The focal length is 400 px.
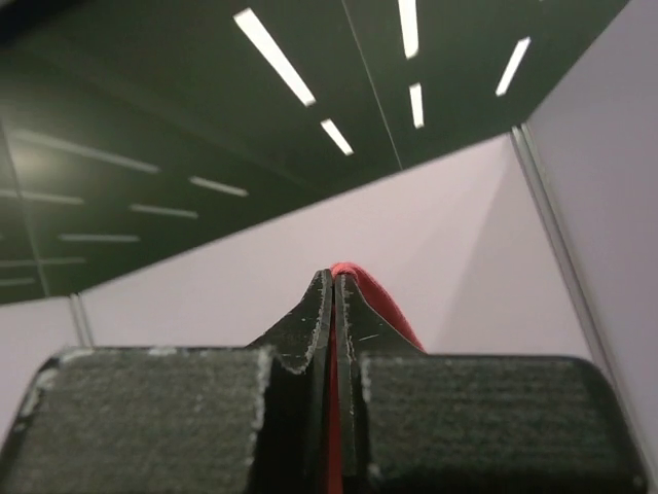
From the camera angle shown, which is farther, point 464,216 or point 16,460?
point 464,216

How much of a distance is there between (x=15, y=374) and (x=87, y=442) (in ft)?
3.67

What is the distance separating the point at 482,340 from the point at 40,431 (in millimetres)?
905

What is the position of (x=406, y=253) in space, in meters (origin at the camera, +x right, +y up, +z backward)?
(0.170, -0.003, -0.889)

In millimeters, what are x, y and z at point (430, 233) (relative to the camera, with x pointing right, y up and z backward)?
(222, 43, -881)

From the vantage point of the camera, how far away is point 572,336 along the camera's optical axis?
81.1 cm

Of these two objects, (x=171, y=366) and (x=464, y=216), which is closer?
(x=171, y=366)

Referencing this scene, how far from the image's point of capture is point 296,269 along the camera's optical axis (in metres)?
0.93

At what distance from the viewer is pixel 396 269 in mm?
891

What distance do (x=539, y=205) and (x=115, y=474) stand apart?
2.980ft

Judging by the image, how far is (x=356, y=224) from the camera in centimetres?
91.5

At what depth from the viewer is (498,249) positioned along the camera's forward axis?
0.85 metres

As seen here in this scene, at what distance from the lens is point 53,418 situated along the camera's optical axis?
0.109 ft

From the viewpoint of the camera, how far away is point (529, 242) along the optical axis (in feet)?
2.74

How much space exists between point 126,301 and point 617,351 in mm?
1100

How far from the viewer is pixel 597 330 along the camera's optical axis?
2.445 feet

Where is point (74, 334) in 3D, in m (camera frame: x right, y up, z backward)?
(-0.672, -0.215, -1.007)

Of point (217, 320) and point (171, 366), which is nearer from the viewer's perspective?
point (171, 366)

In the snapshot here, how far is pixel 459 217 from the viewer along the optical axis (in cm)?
87.0

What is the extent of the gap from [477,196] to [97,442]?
0.91m
